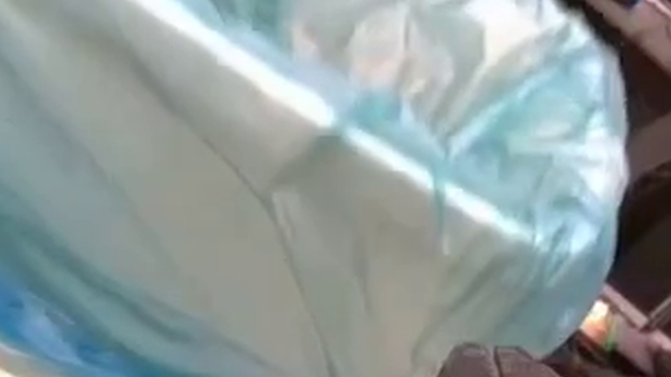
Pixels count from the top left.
The distance between the lens and the point at 617,31 is 0.901 m.
Of the two, the point at 639,345 and the point at 658,292, the farther is the point at 658,292.
Measured from the camera, the point at 667,268 is 2.367 m away.
In camera coordinates, the point at 647,345 has a depth of 0.675 m.
